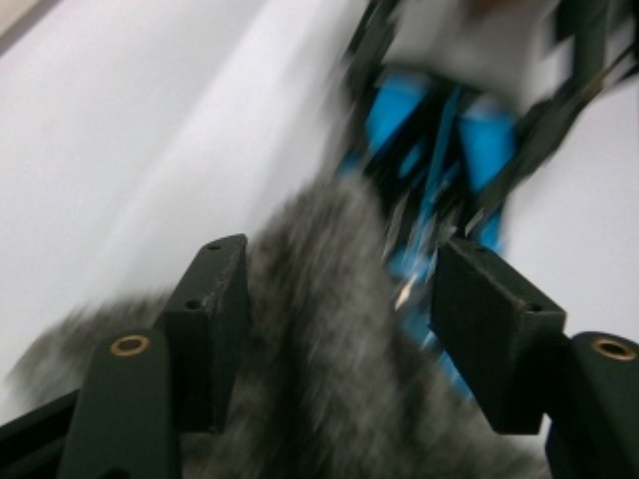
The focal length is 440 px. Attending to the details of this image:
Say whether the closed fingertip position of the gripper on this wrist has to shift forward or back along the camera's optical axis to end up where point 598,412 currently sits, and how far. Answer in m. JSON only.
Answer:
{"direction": "back", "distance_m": 0.056}

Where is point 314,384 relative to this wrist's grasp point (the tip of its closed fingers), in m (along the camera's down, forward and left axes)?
(0.036, 0.016, 0.007)

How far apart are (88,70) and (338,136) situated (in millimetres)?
116

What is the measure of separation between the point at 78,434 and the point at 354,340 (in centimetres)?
9.7

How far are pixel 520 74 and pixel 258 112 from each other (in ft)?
0.451

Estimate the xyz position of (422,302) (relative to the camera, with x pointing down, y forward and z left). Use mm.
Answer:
(21, 147, -34)

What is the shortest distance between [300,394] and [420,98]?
119 millimetres

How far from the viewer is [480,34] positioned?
23.6 cm

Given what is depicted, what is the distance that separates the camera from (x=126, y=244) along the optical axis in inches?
6.22

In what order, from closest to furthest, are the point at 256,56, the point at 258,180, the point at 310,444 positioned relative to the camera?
the point at 310,444 → the point at 258,180 → the point at 256,56

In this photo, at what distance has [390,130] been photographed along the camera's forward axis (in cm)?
16.9

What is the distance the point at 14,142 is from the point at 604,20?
0.227m

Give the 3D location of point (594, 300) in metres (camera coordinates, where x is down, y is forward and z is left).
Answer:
(0.024, 0.175, -0.109)

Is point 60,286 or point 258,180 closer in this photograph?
point 60,286

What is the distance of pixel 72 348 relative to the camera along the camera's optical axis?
0.460ft

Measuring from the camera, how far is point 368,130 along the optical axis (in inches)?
6.70

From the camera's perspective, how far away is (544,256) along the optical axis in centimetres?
18.1

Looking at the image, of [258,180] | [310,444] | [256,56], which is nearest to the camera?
[310,444]

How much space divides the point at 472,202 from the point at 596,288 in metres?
0.068

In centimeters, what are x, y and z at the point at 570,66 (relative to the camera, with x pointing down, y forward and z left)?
(-6.3, 16.1, -9.2)

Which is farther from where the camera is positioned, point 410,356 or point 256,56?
point 256,56

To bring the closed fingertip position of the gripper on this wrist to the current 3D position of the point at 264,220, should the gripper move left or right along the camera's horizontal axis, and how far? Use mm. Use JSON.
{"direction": "left", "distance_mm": 27}

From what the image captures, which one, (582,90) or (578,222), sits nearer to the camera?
(582,90)

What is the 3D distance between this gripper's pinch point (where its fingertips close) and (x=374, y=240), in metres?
0.047

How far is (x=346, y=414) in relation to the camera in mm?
125

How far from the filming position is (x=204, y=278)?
8.2 centimetres

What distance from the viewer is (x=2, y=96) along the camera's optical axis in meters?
0.178
